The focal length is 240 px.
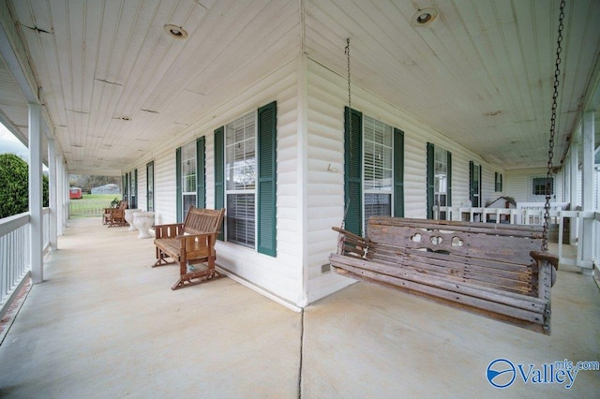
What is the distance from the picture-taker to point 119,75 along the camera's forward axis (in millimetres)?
3268

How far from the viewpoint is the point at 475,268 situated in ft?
6.63

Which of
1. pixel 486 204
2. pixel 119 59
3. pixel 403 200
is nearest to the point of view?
pixel 119 59

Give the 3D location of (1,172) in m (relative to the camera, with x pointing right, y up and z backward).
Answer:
(-5.94, 0.53, -4.86)

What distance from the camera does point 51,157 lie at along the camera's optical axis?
5.92m

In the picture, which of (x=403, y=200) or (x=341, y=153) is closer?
(x=341, y=153)

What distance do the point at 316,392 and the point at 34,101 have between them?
17.1 feet

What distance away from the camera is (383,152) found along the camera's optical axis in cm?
432

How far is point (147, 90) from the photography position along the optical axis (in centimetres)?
372

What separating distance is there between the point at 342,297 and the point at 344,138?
2.13m

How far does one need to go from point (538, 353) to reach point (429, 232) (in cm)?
126

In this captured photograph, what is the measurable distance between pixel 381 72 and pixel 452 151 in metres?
4.88

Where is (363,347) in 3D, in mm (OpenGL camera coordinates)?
(542, -1265, -2090)

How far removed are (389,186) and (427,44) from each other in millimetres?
2325

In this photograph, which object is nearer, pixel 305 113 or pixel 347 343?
pixel 347 343

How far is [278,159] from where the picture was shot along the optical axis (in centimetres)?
315

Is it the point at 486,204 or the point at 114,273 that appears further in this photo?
the point at 486,204

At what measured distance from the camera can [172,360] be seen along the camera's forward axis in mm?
1931

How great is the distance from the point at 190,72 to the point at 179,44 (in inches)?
23.5

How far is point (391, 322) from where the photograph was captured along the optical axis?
2.52 m

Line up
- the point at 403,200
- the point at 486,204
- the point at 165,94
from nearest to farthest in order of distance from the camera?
the point at 165,94
the point at 403,200
the point at 486,204

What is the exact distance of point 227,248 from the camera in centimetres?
420

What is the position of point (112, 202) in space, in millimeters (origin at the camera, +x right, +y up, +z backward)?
(-10716, -188, -13977)
